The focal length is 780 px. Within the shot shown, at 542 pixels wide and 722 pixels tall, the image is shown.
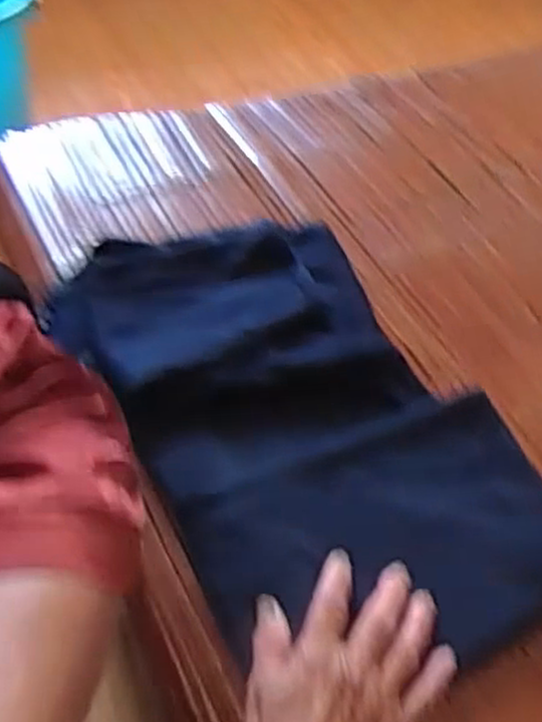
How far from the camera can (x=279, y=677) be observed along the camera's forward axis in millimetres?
463

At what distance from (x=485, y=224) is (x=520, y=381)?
0.669 ft

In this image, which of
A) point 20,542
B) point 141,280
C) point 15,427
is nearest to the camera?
point 20,542

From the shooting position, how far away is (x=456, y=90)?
0.931 m

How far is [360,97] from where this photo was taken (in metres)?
0.917

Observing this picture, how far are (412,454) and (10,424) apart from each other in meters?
0.363

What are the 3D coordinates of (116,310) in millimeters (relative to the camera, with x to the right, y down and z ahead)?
(-125, -42, 631)

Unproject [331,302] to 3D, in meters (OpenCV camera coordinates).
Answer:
(0.052, -0.051, 0.665)

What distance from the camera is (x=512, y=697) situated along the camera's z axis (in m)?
0.504

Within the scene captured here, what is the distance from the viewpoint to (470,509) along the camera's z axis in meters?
0.567

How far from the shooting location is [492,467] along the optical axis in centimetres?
58.6

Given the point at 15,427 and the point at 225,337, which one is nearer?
the point at 15,427

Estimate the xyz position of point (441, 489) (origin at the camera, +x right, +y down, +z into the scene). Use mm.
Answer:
(125, 94, 576)

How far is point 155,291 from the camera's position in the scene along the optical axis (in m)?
0.648

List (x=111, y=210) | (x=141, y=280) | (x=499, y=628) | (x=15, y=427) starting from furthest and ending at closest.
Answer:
(x=111, y=210) > (x=141, y=280) > (x=499, y=628) > (x=15, y=427)

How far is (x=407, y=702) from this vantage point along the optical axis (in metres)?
0.476

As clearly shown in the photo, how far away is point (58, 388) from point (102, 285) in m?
0.339

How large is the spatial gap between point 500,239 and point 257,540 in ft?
1.380

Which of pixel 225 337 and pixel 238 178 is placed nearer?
pixel 225 337

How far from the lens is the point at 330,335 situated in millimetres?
640

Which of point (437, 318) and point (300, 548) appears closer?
point (300, 548)

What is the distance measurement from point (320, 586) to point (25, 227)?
0.458 meters

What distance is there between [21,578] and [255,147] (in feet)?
2.216
